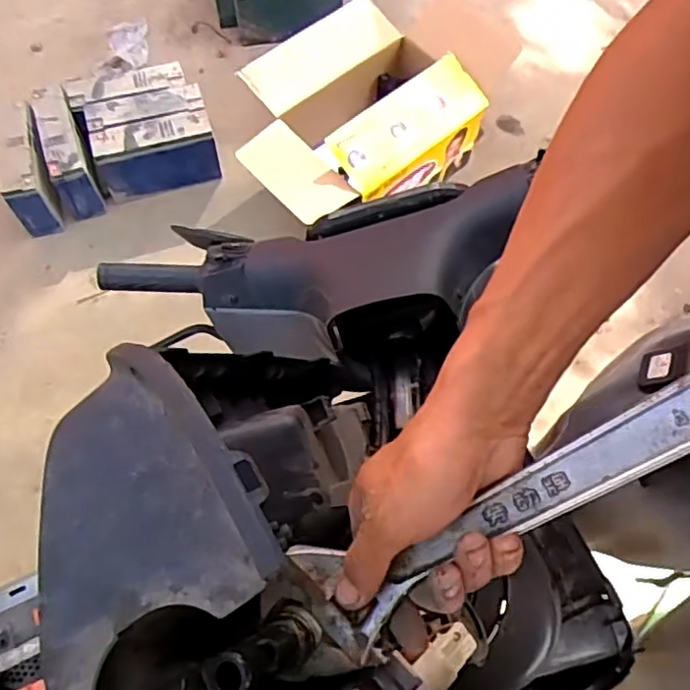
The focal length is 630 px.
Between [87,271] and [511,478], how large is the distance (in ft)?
4.63

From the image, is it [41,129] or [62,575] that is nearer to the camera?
[62,575]

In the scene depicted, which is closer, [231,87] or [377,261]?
[377,261]

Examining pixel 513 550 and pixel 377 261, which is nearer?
pixel 513 550

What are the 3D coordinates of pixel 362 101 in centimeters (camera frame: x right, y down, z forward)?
(4.3, -60.8, 158.6)

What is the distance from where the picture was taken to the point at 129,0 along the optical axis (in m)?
2.04

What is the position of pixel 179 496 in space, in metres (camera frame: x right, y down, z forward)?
(-0.081, 0.074, 0.310)

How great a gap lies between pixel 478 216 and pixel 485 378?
1.098 feet

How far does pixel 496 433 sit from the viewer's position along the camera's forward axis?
322mm

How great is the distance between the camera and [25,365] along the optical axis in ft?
4.63

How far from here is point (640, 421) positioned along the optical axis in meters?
0.30

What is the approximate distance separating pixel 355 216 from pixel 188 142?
991 mm

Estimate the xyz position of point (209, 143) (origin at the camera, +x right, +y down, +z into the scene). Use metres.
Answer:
(-0.341, -0.507, 1.598)

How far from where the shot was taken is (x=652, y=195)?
29.8 cm

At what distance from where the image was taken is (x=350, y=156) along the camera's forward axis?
1340mm

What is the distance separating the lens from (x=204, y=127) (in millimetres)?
1503

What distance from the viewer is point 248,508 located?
0.26 meters

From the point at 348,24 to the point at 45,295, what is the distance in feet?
3.19

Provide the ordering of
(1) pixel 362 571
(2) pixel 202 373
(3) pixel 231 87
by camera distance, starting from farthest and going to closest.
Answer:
(3) pixel 231 87
(2) pixel 202 373
(1) pixel 362 571

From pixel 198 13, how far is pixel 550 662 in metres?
2.03

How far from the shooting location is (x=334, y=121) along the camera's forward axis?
153.6cm

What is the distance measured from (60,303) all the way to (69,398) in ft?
1.01

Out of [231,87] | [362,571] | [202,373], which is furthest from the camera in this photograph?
[231,87]
